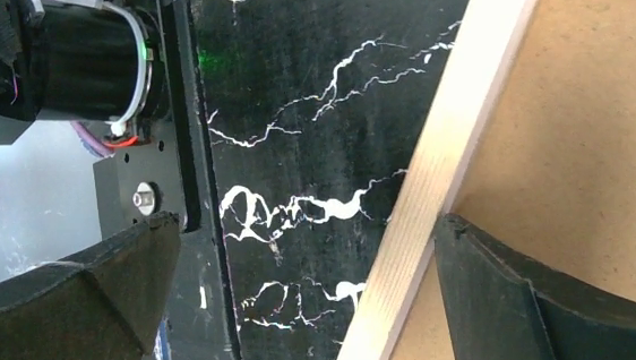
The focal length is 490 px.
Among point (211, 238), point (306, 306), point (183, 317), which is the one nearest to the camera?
point (306, 306)

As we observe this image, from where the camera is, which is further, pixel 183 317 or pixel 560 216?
pixel 183 317

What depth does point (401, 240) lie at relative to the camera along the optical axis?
0.560 ft

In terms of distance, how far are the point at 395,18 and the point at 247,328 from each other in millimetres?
161

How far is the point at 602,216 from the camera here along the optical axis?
130mm

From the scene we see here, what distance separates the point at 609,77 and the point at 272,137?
0.451 ft

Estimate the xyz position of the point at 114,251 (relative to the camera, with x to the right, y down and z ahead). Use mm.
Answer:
(-44, 16, 108)

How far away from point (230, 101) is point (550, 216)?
15.7 cm

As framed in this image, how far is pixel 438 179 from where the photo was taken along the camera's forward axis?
15.8 cm

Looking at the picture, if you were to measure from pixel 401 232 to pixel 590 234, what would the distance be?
0.060 meters

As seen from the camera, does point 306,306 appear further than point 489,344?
Yes

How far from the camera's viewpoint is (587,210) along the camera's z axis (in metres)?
0.132

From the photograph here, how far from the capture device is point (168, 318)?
0.297 metres

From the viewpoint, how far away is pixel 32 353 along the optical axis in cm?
7.7

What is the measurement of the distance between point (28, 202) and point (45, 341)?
416 mm

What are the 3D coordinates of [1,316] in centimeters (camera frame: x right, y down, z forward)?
(-4.5, 2.0, 7.1)

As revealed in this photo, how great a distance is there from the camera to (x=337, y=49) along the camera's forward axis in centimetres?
19.4

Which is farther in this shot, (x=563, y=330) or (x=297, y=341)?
(x=297, y=341)

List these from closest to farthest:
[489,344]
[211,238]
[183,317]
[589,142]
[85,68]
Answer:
[489,344] < [589,142] < [85,68] < [211,238] < [183,317]

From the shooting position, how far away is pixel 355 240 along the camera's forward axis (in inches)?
7.67

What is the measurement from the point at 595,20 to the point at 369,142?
86 millimetres

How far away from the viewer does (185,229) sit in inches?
10.45

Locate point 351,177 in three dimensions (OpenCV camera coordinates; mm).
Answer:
(13, -1, 194)
